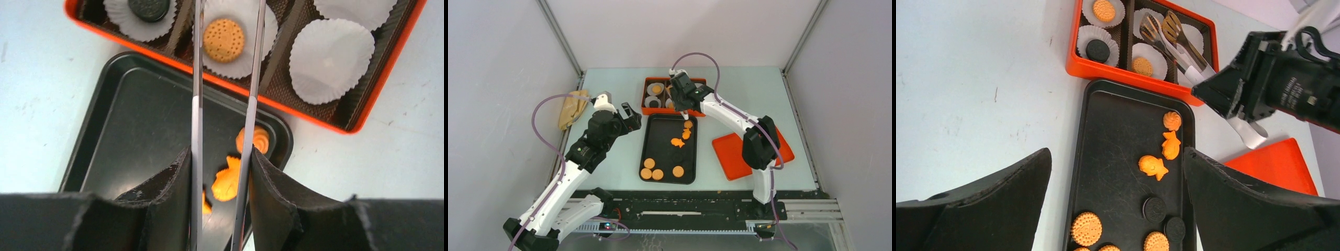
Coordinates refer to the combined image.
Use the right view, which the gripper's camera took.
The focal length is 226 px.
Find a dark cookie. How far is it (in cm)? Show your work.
Pixel: (1096, 50)
Edges: (1086, 47), (1110, 54)
Apparent span = √((1110 − 1086)² + (54 − 47)²) = 25 px
Real span ≈ 4.6 cm
Distance = focal length × real span / apparent span = 226 × 4.6 / 25 = 41.6 cm
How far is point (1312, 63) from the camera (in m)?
0.218
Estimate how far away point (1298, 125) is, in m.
0.665
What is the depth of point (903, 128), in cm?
29.6
